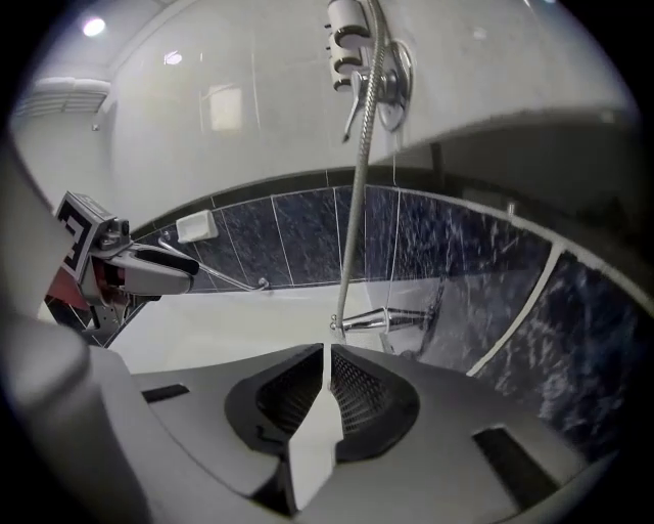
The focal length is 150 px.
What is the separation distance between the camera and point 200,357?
0.485 meters

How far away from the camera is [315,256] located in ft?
2.105

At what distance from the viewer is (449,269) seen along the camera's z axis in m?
0.128

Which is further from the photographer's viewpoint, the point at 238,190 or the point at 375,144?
the point at 238,190

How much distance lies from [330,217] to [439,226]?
18.03 inches

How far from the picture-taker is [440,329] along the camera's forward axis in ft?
0.461

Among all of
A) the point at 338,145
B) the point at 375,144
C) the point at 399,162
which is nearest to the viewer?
the point at 399,162

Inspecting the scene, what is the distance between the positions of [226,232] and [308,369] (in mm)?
691

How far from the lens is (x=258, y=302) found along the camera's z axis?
692mm

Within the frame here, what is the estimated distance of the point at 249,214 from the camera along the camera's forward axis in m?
0.551

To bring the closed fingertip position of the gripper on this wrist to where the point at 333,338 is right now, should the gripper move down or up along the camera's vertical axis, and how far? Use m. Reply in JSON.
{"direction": "down", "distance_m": 0.206}

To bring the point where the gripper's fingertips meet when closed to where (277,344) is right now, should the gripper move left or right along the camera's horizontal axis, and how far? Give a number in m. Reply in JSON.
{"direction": "left", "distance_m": 0.186}

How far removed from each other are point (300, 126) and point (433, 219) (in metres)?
0.521

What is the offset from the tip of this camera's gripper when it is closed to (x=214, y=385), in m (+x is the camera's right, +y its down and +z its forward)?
(-0.040, -0.004, -0.062)

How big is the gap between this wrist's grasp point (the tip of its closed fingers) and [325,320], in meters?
0.498

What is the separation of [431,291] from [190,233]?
870 mm

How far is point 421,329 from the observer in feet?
0.610

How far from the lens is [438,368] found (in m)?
0.059

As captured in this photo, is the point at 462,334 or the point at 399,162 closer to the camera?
the point at 462,334

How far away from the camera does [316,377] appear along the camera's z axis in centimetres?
9.5

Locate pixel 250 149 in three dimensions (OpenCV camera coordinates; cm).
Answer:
(-27.3, -40.5, 43.3)

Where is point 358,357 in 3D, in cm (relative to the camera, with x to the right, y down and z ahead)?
(1.8, 5.6, 8.4)

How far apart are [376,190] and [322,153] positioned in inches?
9.79

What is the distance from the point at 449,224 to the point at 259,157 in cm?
59.1

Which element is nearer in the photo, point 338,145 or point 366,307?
point 338,145

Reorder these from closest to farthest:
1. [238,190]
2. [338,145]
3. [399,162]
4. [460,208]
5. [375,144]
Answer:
[460,208] < [399,162] < [375,144] < [338,145] < [238,190]

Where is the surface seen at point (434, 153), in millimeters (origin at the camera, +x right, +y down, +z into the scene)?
(105, -111, 115)
